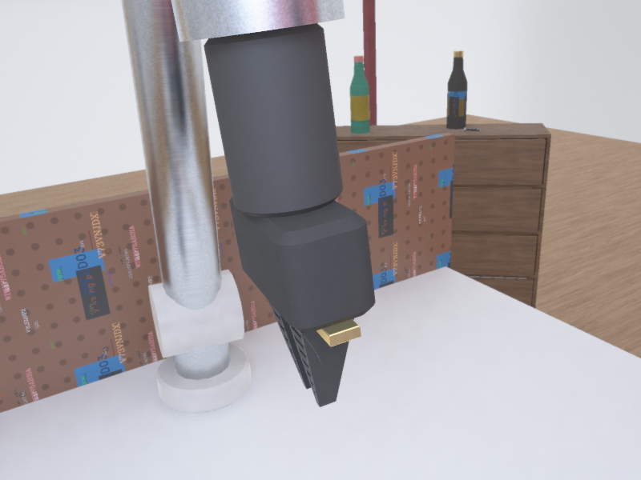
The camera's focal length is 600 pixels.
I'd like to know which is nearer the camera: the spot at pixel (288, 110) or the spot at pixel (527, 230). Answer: the spot at pixel (288, 110)
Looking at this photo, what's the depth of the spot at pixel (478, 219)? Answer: around 1842 mm
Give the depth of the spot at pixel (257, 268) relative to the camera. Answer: around 295 mm
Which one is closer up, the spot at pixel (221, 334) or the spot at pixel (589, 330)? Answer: the spot at pixel (221, 334)
